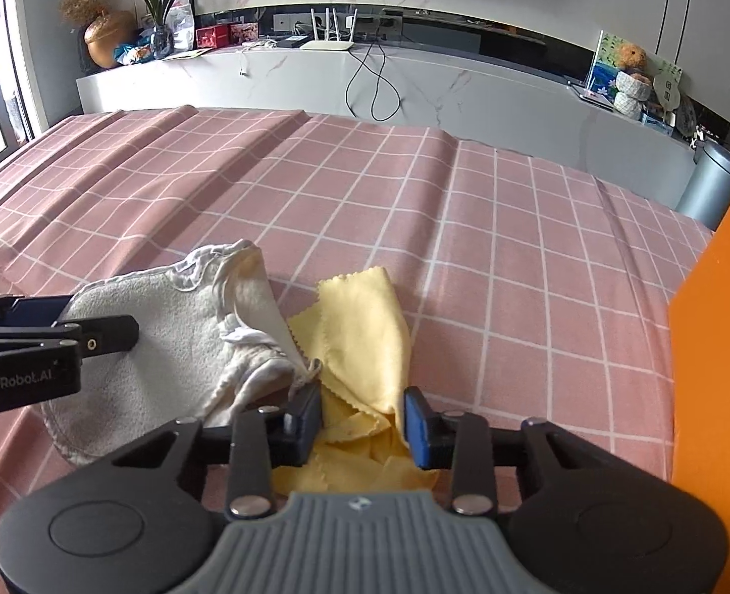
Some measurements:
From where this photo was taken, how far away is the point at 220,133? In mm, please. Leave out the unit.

380

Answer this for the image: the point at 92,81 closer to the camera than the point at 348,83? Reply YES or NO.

NO

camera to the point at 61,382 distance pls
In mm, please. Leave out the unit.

104

